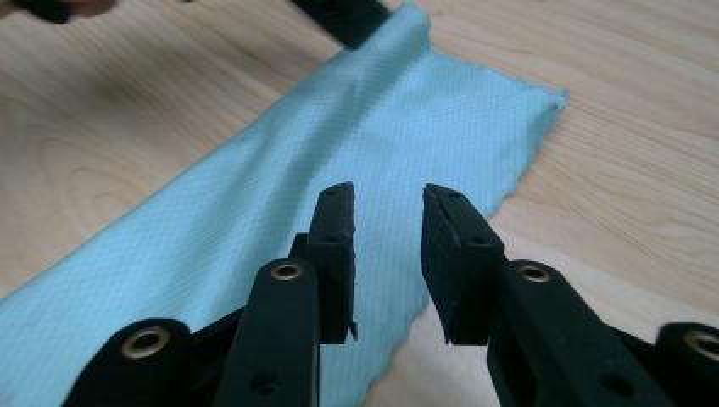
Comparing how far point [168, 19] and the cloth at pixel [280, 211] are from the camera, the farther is point [168, 19].
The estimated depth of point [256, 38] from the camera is 230 mm.
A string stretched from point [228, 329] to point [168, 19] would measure 246 mm.
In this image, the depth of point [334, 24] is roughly 153 mm.
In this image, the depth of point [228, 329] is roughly 67 mm.
